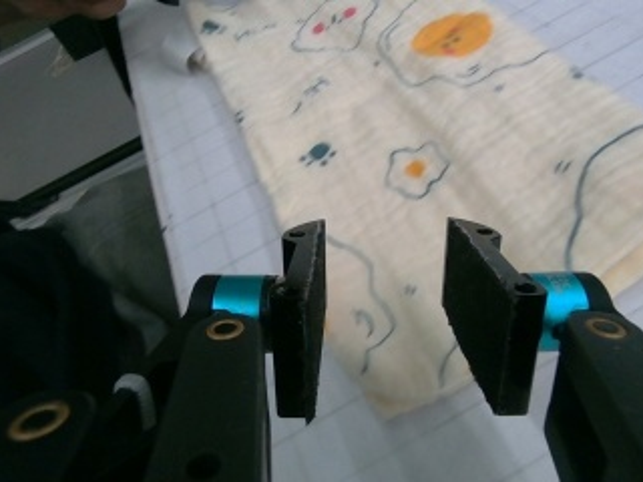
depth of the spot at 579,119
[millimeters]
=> 174 millimeters
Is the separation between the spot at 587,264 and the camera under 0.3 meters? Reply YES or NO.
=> YES
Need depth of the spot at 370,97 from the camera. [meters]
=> 0.223 meters
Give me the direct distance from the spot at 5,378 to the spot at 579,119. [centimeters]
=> 30.5 centimeters
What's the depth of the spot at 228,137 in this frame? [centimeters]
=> 24.3 centimeters
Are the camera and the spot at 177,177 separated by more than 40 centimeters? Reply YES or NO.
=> NO
